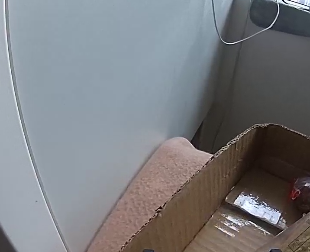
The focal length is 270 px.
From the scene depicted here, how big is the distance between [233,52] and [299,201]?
522mm

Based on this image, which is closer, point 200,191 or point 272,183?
point 200,191

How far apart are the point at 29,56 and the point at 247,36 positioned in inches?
24.13

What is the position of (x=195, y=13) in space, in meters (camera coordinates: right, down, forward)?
(0.051, -0.167, 0.362)

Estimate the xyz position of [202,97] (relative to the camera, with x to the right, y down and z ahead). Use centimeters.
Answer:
(10.0, -6.3, 57.4)

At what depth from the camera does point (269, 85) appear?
656mm

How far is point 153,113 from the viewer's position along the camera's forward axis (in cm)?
32.2

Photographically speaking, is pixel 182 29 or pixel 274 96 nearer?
pixel 182 29

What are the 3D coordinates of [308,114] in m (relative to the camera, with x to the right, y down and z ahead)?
(0.405, -0.046, 0.635)

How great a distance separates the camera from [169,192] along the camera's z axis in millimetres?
271

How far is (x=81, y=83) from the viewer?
0.174 metres

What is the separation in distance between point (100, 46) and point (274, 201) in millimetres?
219

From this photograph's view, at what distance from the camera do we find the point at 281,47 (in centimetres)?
60.0

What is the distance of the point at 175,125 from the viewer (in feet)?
1.412

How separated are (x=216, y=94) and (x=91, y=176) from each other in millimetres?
584

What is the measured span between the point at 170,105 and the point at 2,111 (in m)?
0.288

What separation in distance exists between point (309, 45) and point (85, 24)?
59.7 centimetres

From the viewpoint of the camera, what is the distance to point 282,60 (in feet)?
2.014

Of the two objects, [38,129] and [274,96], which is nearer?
[38,129]

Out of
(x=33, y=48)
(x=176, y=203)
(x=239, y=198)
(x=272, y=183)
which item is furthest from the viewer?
(x=272, y=183)

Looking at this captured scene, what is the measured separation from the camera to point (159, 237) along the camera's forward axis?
168mm

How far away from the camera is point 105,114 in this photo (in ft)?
0.706

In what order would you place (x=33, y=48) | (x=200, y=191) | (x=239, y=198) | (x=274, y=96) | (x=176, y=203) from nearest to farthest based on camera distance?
(x=33, y=48) < (x=176, y=203) < (x=200, y=191) < (x=239, y=198) < (x=274, y=96)
